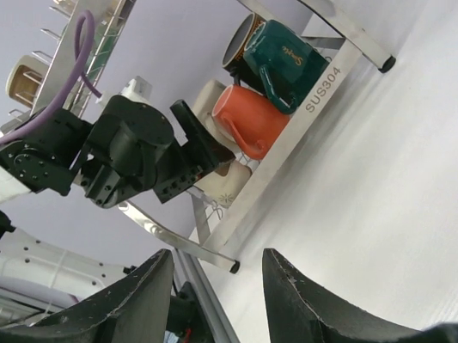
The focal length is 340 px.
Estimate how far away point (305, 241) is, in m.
0.443
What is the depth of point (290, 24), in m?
0.819
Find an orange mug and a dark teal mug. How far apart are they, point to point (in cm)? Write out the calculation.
Orange mug: at (243, 112), depth ≈ 49.5 cm
Dark teal mug: at (287, 64), depth ≈ 46.4 cm
Gap across the image ≈ 8.3 cm
Depth gap = 49.5 - 46.4 = 3.1 cm
Straight-line distance = √(gap across the image² + depth gap²) = √(8.3² + 3.1²) = 8.9 cm
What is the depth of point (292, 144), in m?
0.474
